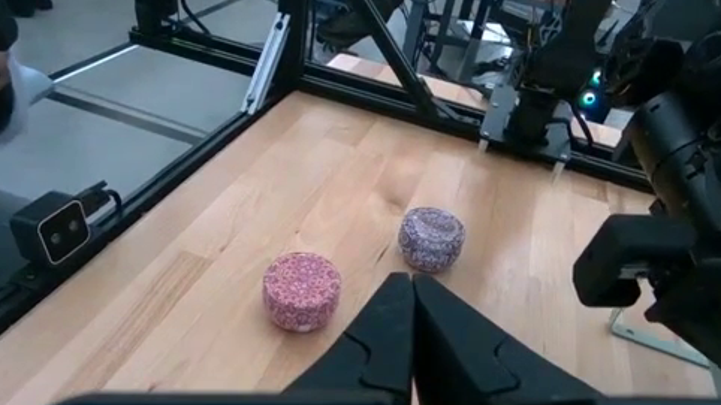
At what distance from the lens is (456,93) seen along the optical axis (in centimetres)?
80.4

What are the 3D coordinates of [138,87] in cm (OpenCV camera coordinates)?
(-104.1, -54.0, 229.3)

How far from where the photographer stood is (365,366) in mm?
64

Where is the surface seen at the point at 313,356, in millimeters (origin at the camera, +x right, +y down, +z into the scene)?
(-37, 121, 378)

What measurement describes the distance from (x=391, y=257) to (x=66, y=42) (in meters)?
2.74

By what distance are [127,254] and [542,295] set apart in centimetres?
39.0

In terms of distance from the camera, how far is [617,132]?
77.2 cm

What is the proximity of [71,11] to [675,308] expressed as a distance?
3.43 metres

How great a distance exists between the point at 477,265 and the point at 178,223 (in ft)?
0.99

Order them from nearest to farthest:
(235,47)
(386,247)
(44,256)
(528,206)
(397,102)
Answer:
(44,256)
(386,247)
(528,206)
(397,102)
(235,47)

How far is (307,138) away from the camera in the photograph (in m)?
0.64

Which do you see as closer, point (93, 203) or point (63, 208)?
point (63, 208)

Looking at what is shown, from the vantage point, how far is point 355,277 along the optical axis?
45.3cm

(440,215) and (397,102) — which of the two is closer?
(440,215)

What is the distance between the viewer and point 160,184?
513 mm

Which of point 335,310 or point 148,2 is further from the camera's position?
point 148,2

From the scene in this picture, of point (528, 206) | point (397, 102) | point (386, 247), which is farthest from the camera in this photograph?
point (397, 102)

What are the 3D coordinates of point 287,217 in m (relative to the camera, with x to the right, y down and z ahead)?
(-0.075, 0.016, 0.508)

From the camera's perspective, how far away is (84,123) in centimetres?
200.1

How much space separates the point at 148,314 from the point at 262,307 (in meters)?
0.09

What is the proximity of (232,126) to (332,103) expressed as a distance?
0.541 feet

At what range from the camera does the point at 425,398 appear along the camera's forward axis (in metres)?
0.09

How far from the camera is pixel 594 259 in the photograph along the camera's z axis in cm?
26.2
